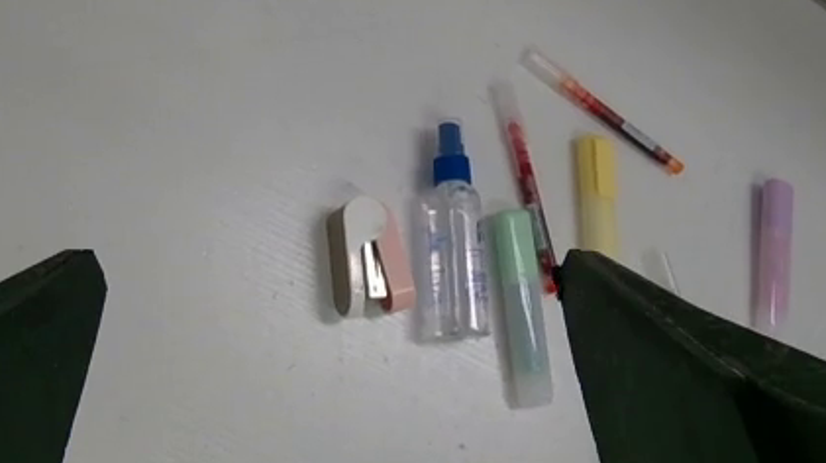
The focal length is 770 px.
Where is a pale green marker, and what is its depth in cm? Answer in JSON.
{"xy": [509, 228], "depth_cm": 47.5}
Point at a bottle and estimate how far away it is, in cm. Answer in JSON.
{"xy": [458, 289], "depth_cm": 46.0}
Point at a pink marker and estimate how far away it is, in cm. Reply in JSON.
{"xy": [772, 299], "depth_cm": 54.8}
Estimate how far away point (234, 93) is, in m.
0.44
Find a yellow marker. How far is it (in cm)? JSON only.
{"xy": [593, 152], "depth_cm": 51.3}
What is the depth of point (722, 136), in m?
0.58
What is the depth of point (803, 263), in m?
0.58
